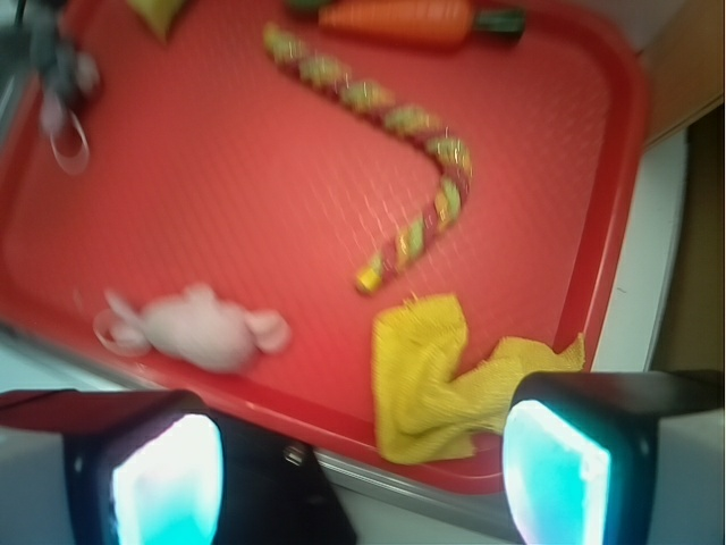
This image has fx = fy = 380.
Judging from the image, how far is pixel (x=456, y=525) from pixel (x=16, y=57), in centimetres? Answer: About 50.9 cm.
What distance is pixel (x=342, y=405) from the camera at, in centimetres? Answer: That's 23.9 cm.
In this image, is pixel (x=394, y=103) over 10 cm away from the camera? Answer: Yes.
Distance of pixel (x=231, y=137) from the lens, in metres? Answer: 0.261 m from the camera.
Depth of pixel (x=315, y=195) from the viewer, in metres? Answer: About 0.253 m.
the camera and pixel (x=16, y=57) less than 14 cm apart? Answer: No.
